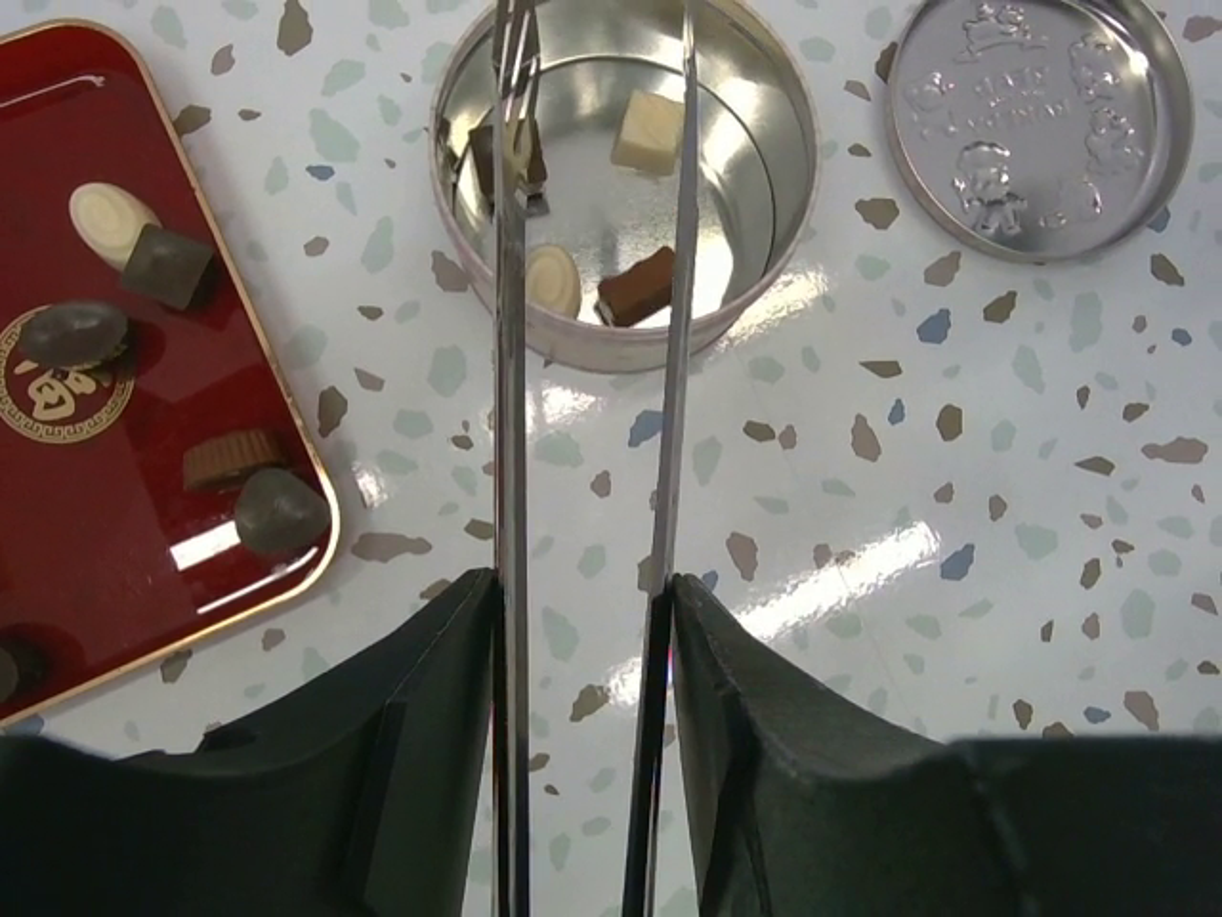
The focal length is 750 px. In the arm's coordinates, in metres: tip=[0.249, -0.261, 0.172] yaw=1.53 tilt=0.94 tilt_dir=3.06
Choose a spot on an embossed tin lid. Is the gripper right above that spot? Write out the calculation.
Embossed tin lid: pixel (1041, 113)
Spot straight below the gripper: (575, 563)
Error right in the picture ≈ 0.207 m
Error up in the picture ≈ 0.202 m
Picture right, in the arm's axes = (cos(yaw), sin(yaw)) = (cos(1.53), sin(1.53)) = (0.041, 0.999)
Picture up, in the arm's axes = (-sin(yaw), cos(yaw)) = (-0.999, 0.041)
Move = error right · picture right + error up · picture up = 0.207 · (0.041, 0.999) + 0.202 · (-0.999, 0.041) = (-0.193, 0.215) m
Target = tip + move = (0.249, -0.261) + (-0.193, 0.215) = (0.056, -0.046) m
Length of the move = √((-0.193)² + 0.215²) = 0.289 m
Lined up (within 0.02 m)? 0.289 ≥ 0.02, so no
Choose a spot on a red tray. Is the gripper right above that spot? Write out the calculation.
Red tray: pixel (125, 564)
Spot straight below the gripper: (575, 563)
Error right in the picture ≈ -0.176 m
Error up in the picture ≈ -0.002 m
Picture right, in the arm's axes = (cos(yaw), sin(yaw)) = (cos(1.53), sin(1.53)) = (0.041, 0.999)
Picture up, in the arm's axes = (-sin(yaw), cos(yaw)) = (-0.999, 0.041)
Move = error right · picture right + error up · picture up = -0.176 · (0.041, 0.999) + (-0.002) · (-0.999, 0.041) = (-0.005, -0.176) m
Target = tip + move = (0.249, -0.261) + (-0.005, -0.176) = (0.244, -0.437) m
Length of the move = √((-0.005)² + (-0.176)²) = 0.176 m
Lined up (within 0.02 m)? 0.176 ≥ 0.02, so no
